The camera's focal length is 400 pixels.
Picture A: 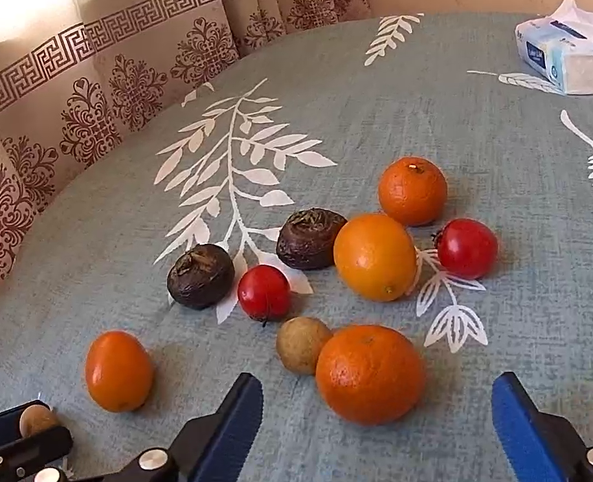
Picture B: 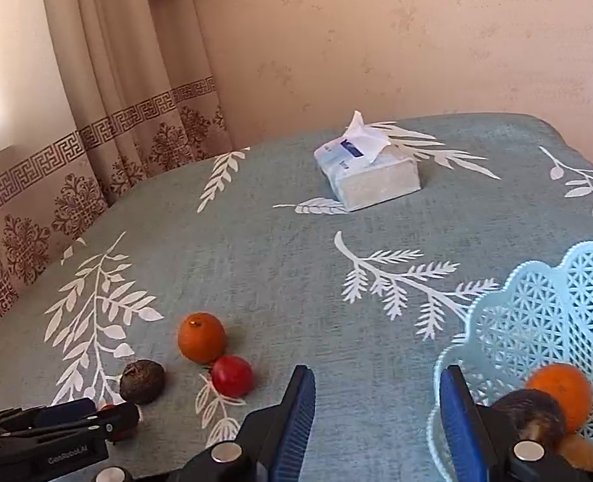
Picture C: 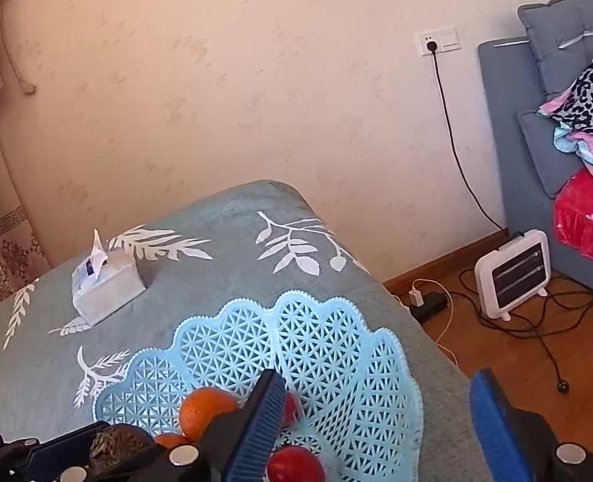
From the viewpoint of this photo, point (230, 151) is 125.6 cm away.
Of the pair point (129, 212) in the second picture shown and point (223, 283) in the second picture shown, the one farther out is point (129, 212) in the second picture shown.
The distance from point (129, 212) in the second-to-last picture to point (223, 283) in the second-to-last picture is 35.8 cm.
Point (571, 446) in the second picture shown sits 12.9 cm from the camera.
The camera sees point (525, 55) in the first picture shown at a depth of 35.1 cm.
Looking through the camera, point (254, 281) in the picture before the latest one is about 37.7 cm away.
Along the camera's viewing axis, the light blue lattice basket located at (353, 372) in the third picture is 20.3 cm out.
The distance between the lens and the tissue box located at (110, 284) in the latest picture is 45.8 cm.
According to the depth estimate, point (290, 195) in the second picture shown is 52.3 cm from the camera.
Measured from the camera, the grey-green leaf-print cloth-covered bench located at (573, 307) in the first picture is 14.5 cm away.
